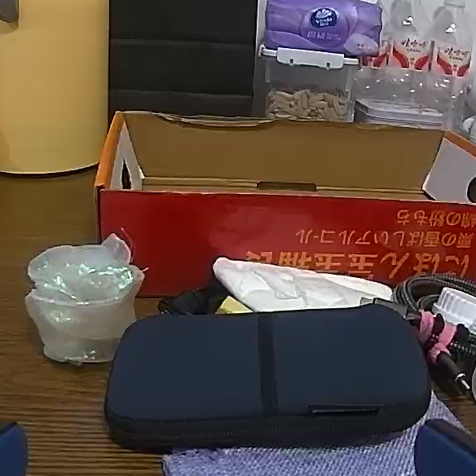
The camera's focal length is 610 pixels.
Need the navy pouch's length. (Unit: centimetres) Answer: ~14.0cm.
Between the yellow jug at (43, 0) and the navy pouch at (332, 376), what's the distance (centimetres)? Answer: ~45.6cm.
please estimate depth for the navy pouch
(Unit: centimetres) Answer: ~25.4cm.
